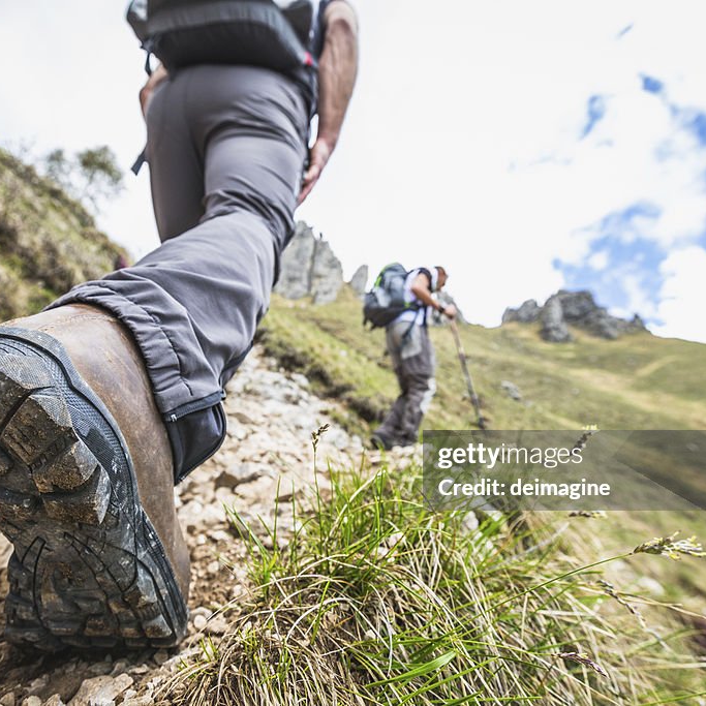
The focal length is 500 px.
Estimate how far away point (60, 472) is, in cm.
35.2
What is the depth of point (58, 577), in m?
0.419
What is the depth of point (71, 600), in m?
0.427
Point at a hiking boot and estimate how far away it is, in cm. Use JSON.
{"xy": [58, 476], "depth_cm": 35.4}
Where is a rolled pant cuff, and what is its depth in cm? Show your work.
Position in the image: (167, 368)
Edge pixels: (101, 283), (216, 451)
Span in the image = sqrt((216 - 101)^2 + (451 - 283)^2) = 204 px
Actual span: about 18.2 cm
Depth = focal length * actual span / span in the image = 500 * 18.2 / 204 = 44.6 cm
